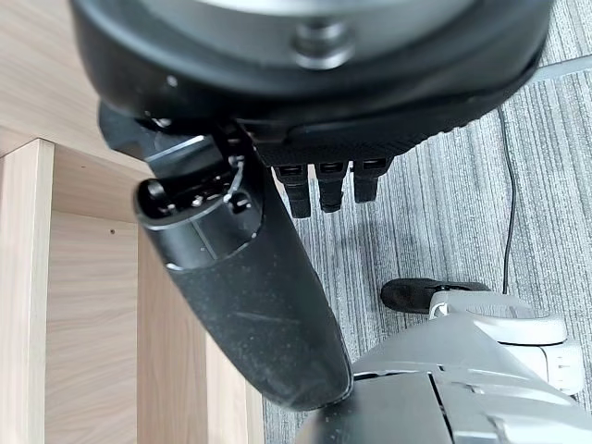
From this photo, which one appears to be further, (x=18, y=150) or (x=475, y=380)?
(x=18, y=150)

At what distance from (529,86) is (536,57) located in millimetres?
635

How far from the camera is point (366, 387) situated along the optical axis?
0.13 m

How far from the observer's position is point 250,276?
0.07m

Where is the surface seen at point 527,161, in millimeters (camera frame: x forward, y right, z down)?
(496, 412, -124)

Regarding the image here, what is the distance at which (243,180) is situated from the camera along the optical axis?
0.06m

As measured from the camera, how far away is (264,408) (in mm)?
624

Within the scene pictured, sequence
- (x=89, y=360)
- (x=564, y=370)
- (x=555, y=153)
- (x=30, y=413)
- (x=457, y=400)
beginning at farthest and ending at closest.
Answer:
(x=89, y=360) → (x=555, y=153) → (x=30, y=413) → (x=564, y=370) → (x=457, y=400)

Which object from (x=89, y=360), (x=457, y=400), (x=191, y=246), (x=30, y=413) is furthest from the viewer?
(x=89, y=360)

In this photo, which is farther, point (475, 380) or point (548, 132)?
point (548, 132)

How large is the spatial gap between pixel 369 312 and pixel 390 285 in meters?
0.07

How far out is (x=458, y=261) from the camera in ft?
1.72

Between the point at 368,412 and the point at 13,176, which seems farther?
the point at 13,176

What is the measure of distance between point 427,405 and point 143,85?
13.7 centimetres

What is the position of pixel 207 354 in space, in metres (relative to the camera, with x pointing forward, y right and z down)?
(0.613, -0.189, 0.269)

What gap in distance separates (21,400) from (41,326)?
7.9 cm

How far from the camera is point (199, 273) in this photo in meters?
0.07

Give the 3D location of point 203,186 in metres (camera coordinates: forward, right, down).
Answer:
(0.063, -0.020, -0.010)

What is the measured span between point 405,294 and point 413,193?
20.0cm

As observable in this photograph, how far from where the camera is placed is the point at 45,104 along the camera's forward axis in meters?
0.28

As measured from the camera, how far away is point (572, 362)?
236mm

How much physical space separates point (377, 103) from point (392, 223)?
556 millimetres

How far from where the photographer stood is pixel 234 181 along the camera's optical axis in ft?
0.20
